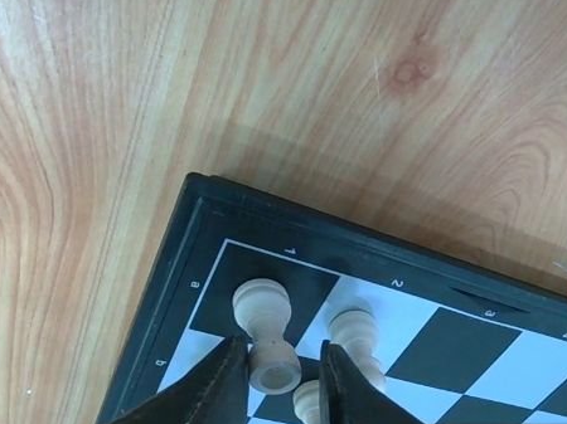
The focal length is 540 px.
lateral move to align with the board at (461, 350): Right by 60 mm
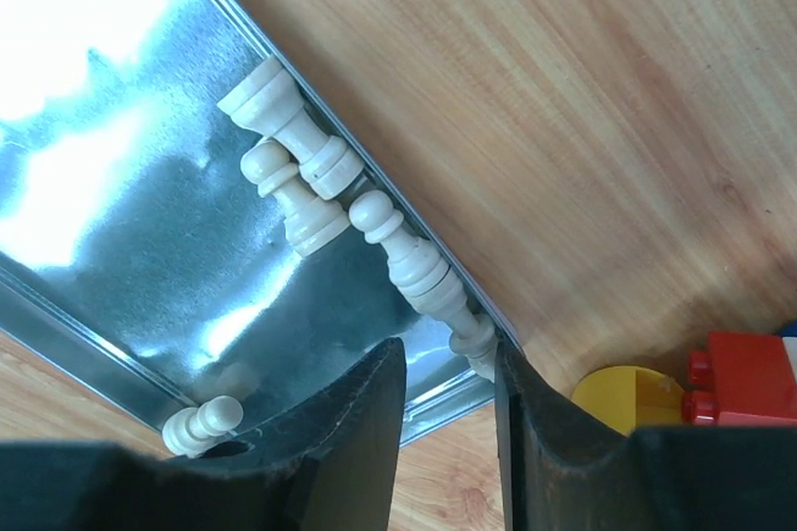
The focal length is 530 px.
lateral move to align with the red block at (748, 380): Right by 78 mm
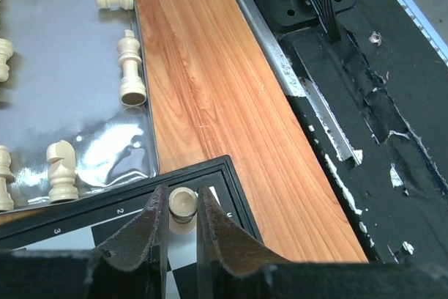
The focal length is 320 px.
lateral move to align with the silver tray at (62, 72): Left by 89 mm
